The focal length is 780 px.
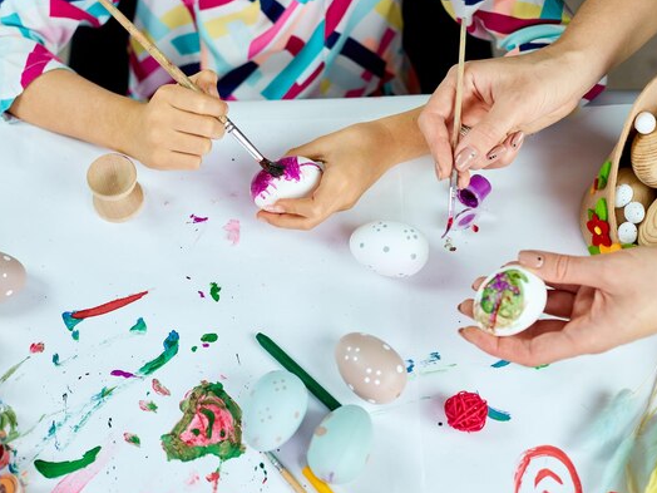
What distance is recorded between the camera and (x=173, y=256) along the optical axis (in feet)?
2.54

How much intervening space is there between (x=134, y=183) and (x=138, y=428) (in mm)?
230

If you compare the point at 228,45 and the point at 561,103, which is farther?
the point at 228,45

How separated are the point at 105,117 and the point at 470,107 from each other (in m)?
0.38

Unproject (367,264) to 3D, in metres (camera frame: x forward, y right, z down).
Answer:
(0.76, 0.04, 0.02)

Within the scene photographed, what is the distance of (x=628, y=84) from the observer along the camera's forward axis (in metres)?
1.64

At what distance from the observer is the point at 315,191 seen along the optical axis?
0.76m

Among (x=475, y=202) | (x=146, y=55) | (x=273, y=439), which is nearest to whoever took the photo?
(x=273, y=439)

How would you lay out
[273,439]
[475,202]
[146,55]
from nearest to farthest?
[273,439] → [475,202] → [146,55]

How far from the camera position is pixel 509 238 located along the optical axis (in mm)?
792

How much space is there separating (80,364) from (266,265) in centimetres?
20

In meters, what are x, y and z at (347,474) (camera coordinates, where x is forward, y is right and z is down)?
(0.67, 0.02, 0.19)

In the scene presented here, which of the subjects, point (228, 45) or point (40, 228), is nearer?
point (40, 228)

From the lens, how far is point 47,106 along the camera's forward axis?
0.81m

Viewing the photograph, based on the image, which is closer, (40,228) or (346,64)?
(40,228)

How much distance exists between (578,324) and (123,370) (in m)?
0.41

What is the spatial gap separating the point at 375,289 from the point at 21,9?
48 centimetres

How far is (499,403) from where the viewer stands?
718 millimetres

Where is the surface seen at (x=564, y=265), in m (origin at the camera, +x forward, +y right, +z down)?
(0.65, 0.20, 0.02)

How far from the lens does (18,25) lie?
0.84 meters

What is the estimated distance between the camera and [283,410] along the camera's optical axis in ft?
2.21

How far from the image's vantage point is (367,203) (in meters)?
0.81

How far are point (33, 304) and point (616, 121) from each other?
2.07ft
